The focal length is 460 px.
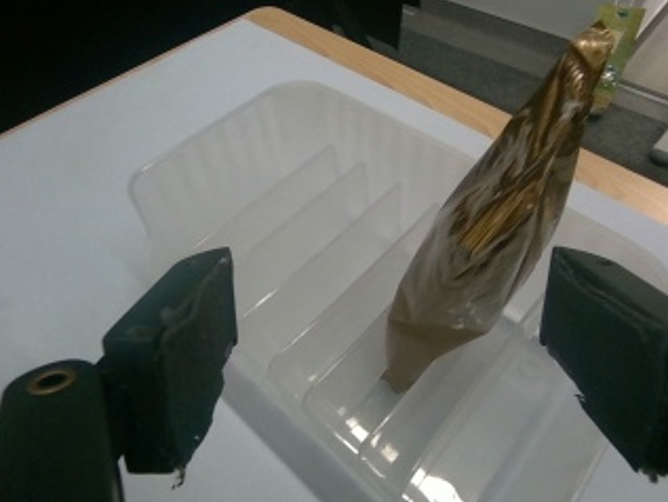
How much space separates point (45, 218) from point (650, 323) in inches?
15.23

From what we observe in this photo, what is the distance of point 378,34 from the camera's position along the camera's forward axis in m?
1.427

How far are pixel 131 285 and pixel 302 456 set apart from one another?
6.26 inches

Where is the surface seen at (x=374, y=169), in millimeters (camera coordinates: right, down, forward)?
(25, -49, 278)

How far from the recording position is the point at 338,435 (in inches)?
9.53

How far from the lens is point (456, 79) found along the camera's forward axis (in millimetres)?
1527

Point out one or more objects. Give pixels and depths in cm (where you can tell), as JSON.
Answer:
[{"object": "gold-brown pouch", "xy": [489, 237], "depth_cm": 13.5}, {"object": "clear tray", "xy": [253, 197]}]

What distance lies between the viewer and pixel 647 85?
137.9 cm

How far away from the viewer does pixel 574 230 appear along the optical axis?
206 mm

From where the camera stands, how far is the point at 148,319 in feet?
0.232

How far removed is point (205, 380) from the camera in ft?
0.264

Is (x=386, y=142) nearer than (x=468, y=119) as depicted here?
Yes

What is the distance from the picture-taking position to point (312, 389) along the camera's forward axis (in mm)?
257

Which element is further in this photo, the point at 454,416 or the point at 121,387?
the point at 454,416

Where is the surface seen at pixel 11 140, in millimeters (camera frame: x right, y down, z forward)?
(-280, -96, 406)

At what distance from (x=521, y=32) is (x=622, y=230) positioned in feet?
5.389

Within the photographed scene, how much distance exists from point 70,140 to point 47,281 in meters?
0.152

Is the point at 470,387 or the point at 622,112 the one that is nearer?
the point at 470,387
